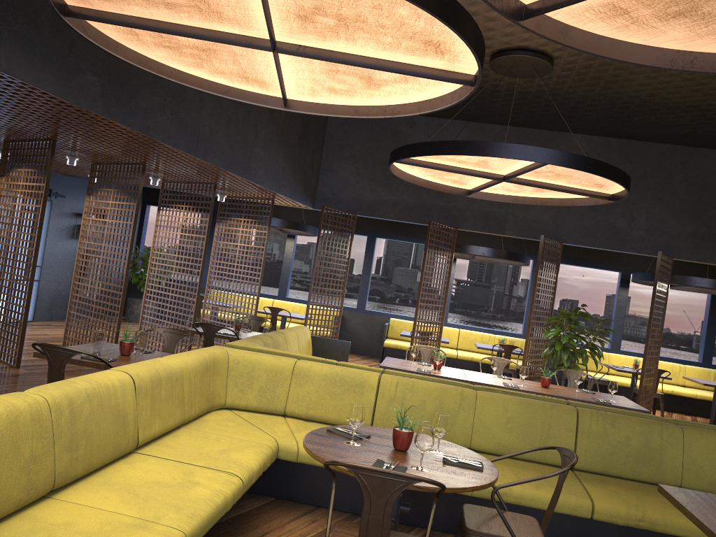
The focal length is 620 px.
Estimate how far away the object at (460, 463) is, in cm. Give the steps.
Edge pixels: (442, 459), (483, 467)
Real span ≈ 21.4 cm
Apparent span = √((483 − 442)² + (467 − 459)²) = 42 px
Distance = focal length × real span ÷ apparent span = 620 × 21.4 ÷ 42 = 315.9 cm
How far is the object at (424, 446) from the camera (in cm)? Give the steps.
Edge pixels: (427, 421), (418, 470)
Real span ≈ 23.5 cm
Apparent span = √((427 − 418)² + (470 − 421)²) = 50 px
Distance = focal length × real span ÷ apparent span = 620 × 23.5 ÷ 50 = 291.4 cm
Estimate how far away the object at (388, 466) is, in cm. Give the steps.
Edge pixels: (374, 462), (406, 471)
Real span ≈ 15.4 cm
Apparent span = √((406 − 374)² + (471 − 462)²) = 33 px
Distance = focal length × real span ÷ apparent span = 620 × 15.4 ÷ 33 = 289.3 cm
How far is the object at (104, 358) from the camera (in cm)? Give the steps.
Edge pixels: (80, 357), (117, 360)
Real span ≈ 26.7 cm
Apparent span = √((117 − 80)² + (360 − 357)²) = 37 px
Distance = focal length × real span ÷ apparent span = 620 × 26.7 ÷ 37 = 447.4 cm
